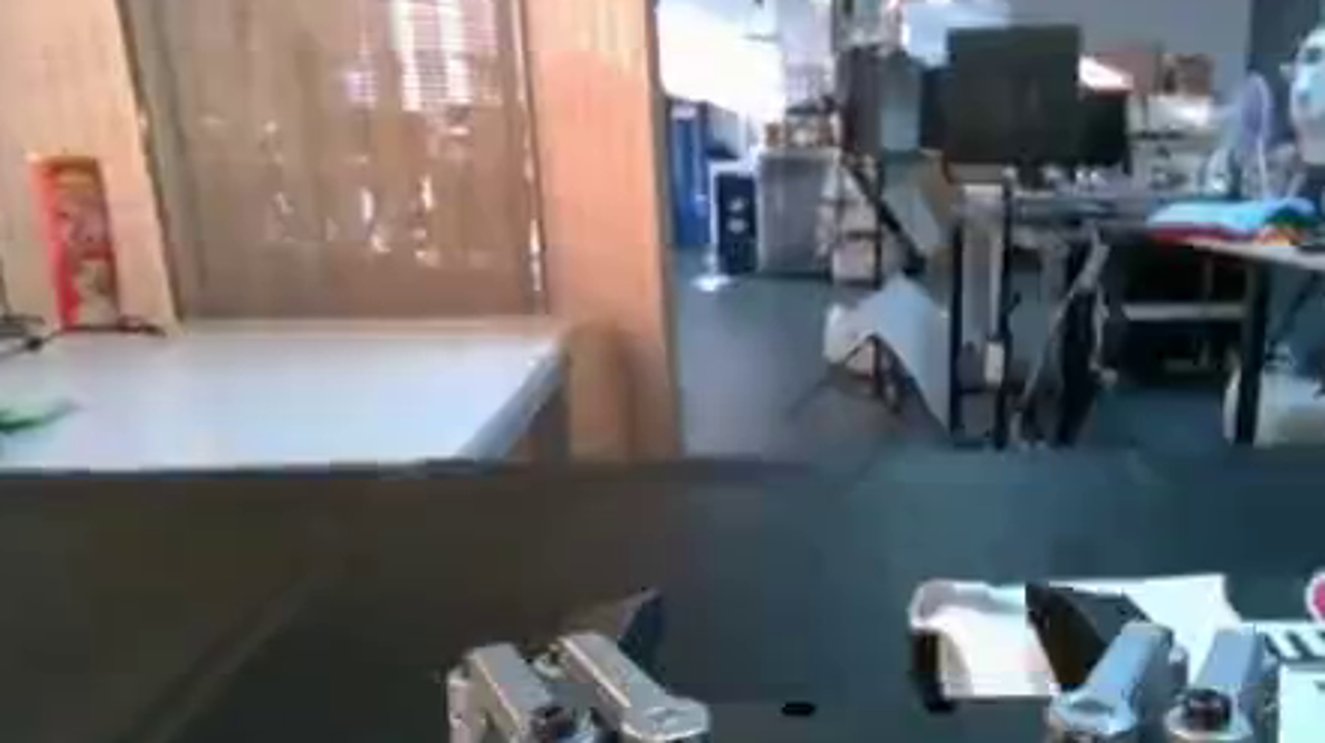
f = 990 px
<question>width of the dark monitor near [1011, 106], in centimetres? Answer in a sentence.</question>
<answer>Width-wise, the dark monitor near [1011, 106] comes in at 31.8 centimetres.</answer>
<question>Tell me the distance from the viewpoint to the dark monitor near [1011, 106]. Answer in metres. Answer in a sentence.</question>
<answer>Measured from the camera, the dark monitor near [1011, 106] is 2.397 metres away.</answer>
